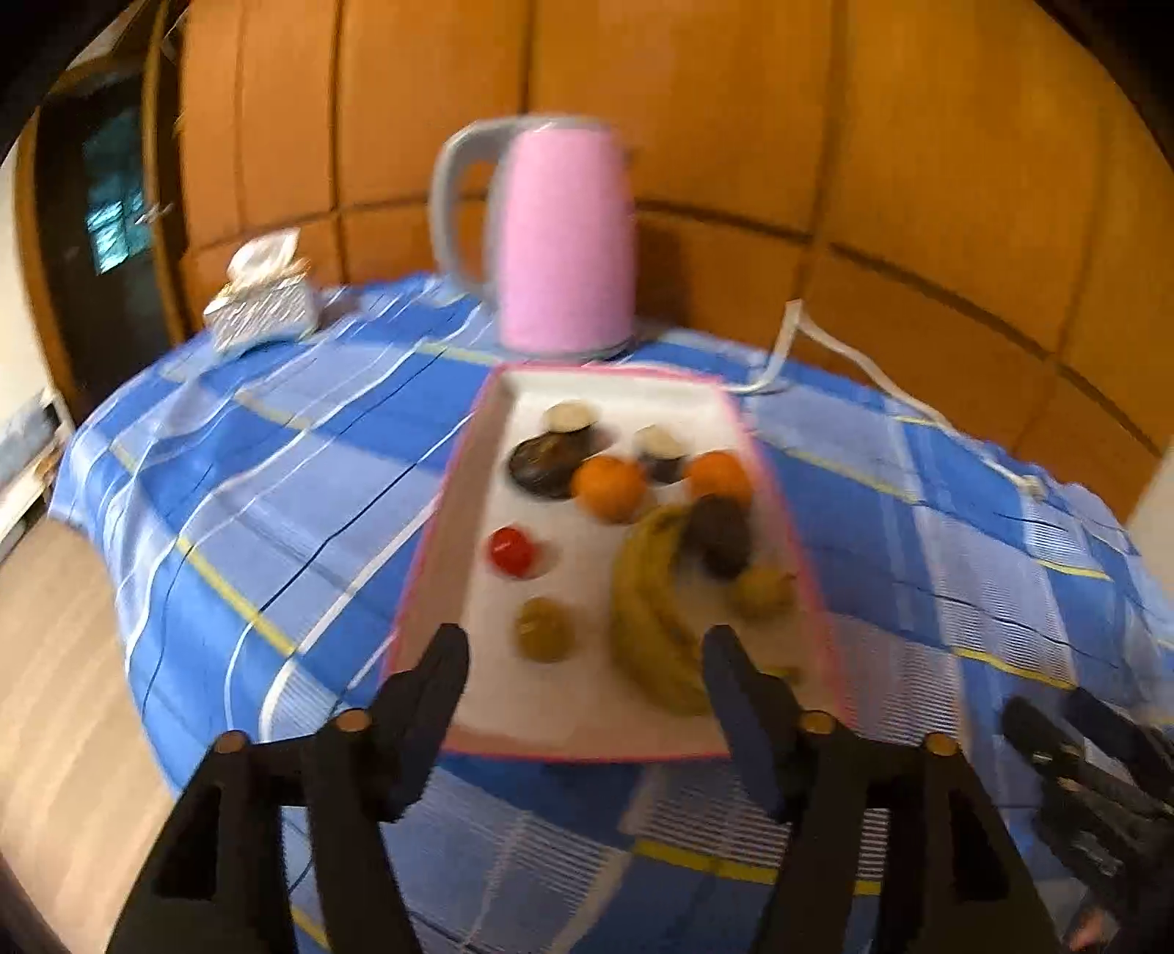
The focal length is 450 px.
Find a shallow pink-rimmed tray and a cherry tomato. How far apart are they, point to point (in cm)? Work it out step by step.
Shallow pink-rimmed tray: pixel (577, 710), depth ~ 18.1 cm
Cherry tomato: pixel (511, 551), depth ~ 21.9 cm
Difference across the image ~ 7.4 cm
Depth difference = 21.9 - 18.1 = 3.8 cm
Straight-line distance = sqrt(difference across the image**2 + depth difference**2) = sqrt(7.4**2 + 3.8**2) = 8.3 cm
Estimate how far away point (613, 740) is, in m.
0.172
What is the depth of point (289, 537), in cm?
24.3
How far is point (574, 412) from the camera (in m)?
0.306
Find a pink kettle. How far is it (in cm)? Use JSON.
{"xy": [560, 236], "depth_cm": 34.1}
